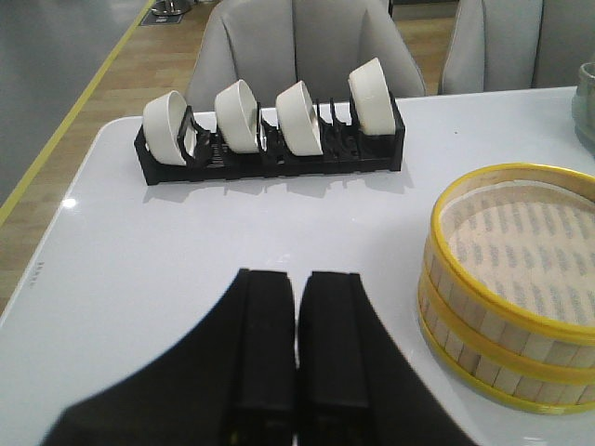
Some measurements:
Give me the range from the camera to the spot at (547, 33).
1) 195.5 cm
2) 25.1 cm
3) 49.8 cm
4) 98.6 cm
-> 4)
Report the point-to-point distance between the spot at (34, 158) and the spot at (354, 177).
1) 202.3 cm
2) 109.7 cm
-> 1)
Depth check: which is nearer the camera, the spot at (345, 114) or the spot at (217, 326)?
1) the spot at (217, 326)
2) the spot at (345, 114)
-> 1)
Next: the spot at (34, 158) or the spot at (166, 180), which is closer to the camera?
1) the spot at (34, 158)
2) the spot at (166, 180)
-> 2)
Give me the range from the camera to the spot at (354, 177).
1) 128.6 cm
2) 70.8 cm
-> 2)
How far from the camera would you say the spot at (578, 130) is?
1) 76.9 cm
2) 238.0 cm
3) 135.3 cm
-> 1)
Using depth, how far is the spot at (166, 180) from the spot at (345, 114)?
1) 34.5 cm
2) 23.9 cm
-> 1)
